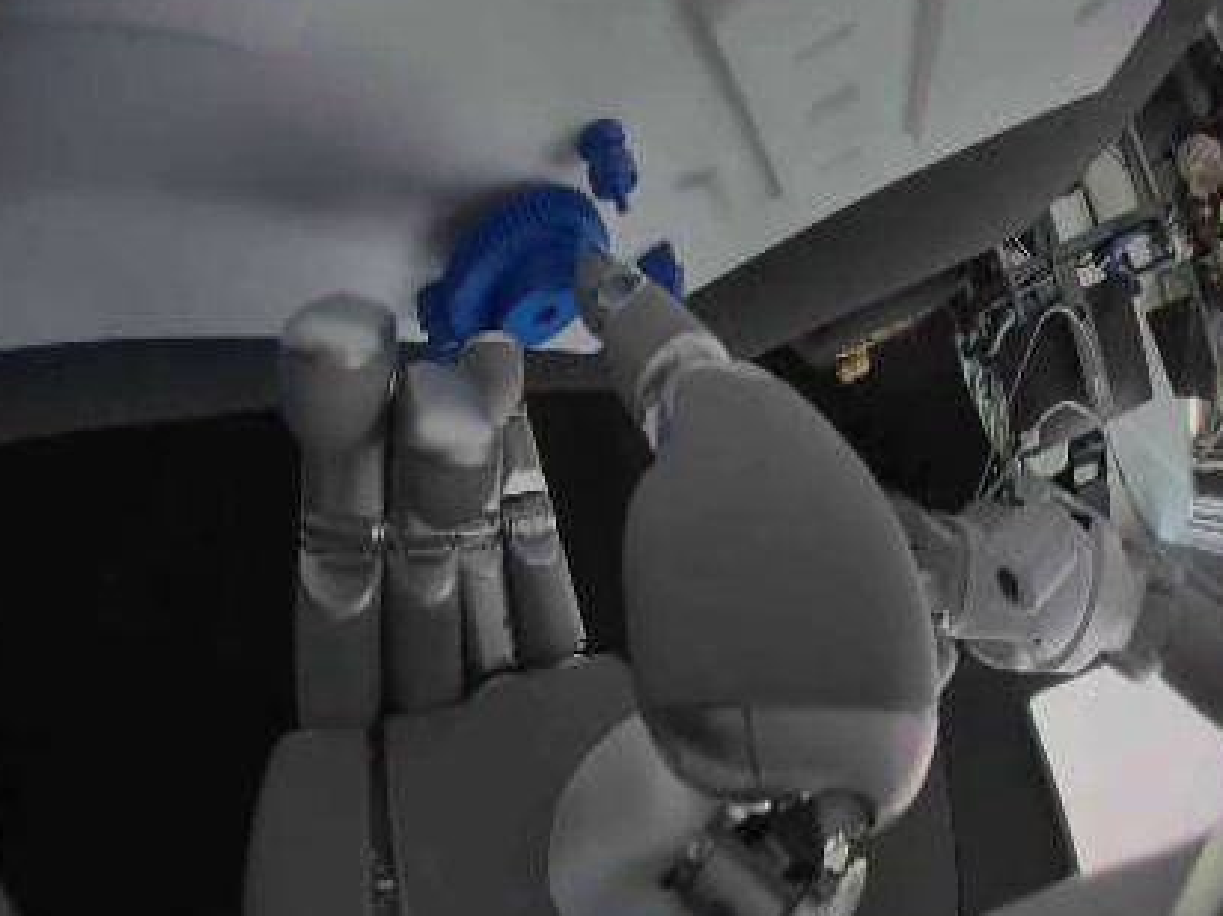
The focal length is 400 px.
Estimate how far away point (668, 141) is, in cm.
11.3
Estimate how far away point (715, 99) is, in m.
0.099
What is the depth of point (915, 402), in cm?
220.0
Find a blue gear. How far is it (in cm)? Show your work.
Pixel: (516, 266)
Edge pixels: (468, 230), (563, 325)
Span in pixels = √((563 - 468)² + (325 - 230)²) = 134 px
True span ≈ 4.4 cm
Depth = focal length × true span / span in pixels = 400 × 4.4 / 134 = 13.1 cm
